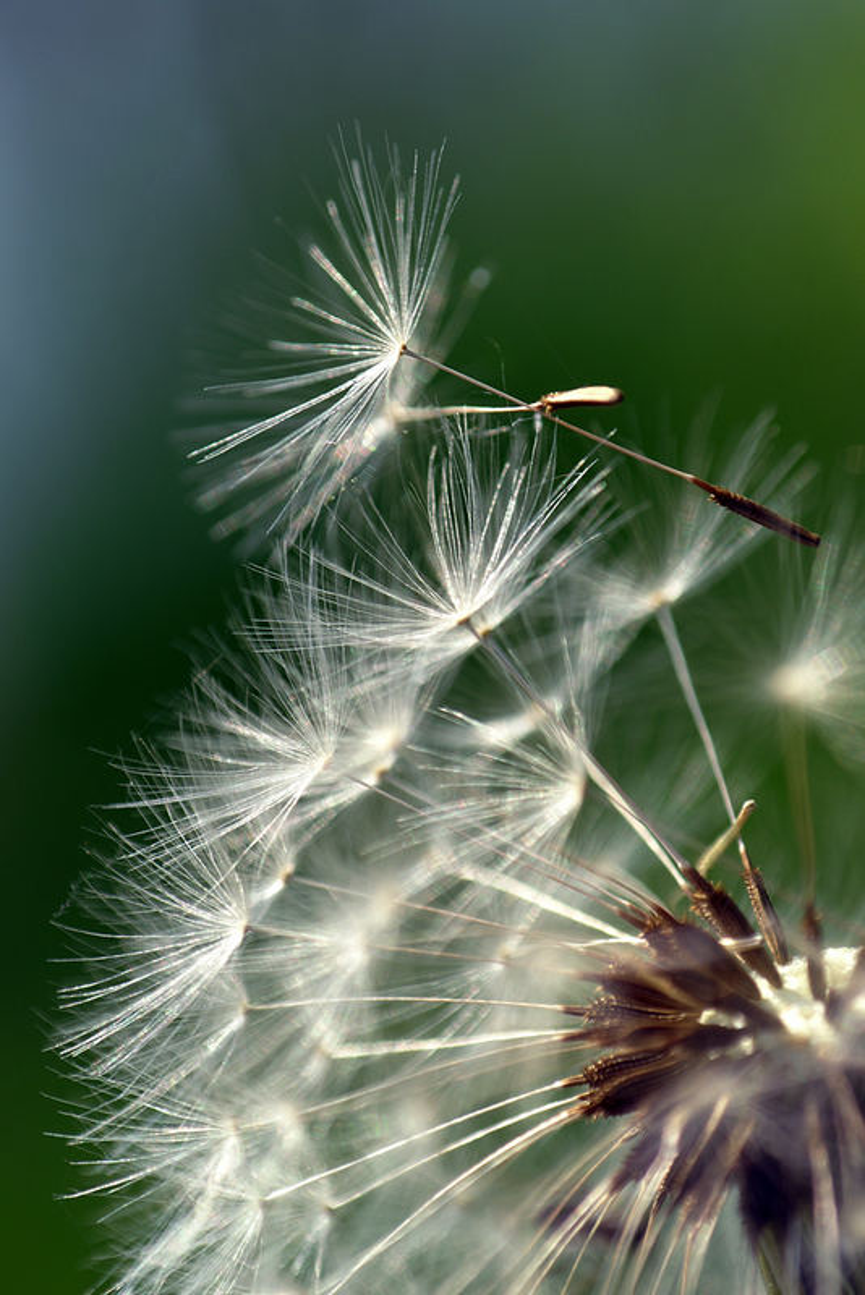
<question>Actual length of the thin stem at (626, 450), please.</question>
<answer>11 mm</answer>
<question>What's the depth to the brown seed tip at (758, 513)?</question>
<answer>52 mm</answer>
